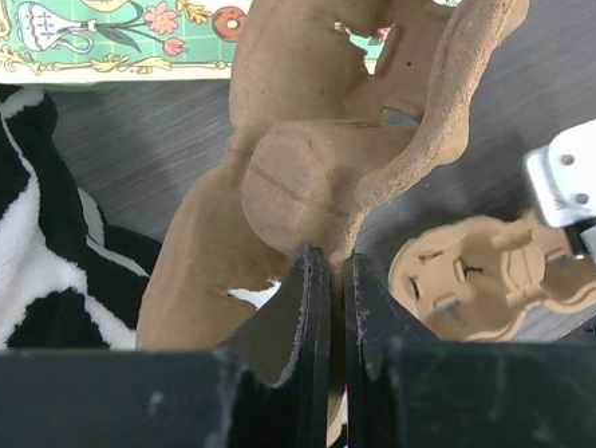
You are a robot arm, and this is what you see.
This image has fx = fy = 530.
Query: How far is the surface at (426, 26) from me, looking through this camera?
Result: about 17.2 centimetres
Query: Give the depth of the surface at (287, 97) relative to the camera.
Result: about 18.3 centimetres
Query: From this vantage point, how far off is the surface at (91, 191)?
Result: about 38.1 centimetres
Query: The surface at (395, 153) from the surface at (228, 27), distance?
Result: about 16.5 centimetres
Query: The surface at (287, 97) and the surface at (28, 66): distance?
Result: about 16.0 centimetres
